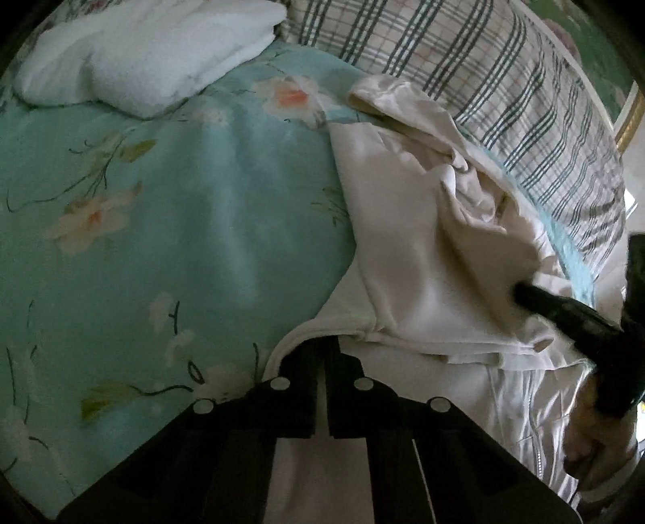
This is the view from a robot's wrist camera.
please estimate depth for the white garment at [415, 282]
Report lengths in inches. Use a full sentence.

The white garment at [415, 282] sits 5.5 in from the camera.

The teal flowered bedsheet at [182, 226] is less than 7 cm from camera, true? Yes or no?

no

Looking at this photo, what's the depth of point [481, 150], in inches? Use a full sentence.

Point [481, 150] is at a depth of 13.4 in.

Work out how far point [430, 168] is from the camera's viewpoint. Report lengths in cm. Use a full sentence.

Looking through the camera, point [430, 168] is about 23.3 cm away.

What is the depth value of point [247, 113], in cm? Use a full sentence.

The camera sees point [247, 113] at a depth of 18.8 cm.

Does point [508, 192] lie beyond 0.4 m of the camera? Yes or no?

no

